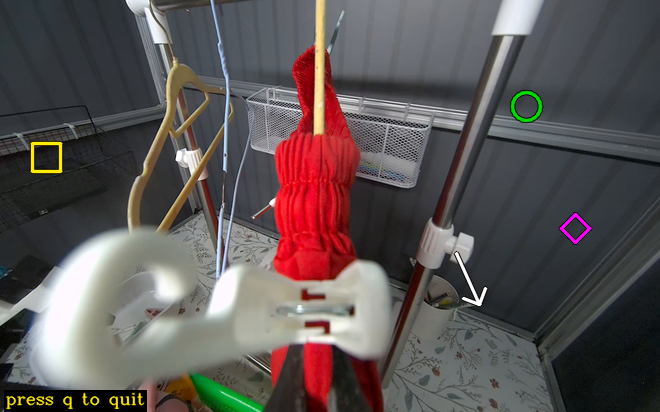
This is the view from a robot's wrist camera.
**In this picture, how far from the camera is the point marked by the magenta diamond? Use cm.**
It's roughly 44.7 cm from the lens.

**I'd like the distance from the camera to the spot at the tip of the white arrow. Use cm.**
Maybe 61.4 cm.

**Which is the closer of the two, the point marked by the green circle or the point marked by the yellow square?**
The point marked by the green circle is in front.

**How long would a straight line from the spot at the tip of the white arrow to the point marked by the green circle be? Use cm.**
Straight line: 46.6 cm.

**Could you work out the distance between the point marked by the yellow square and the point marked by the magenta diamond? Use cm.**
They're about 118.3 cm apart.

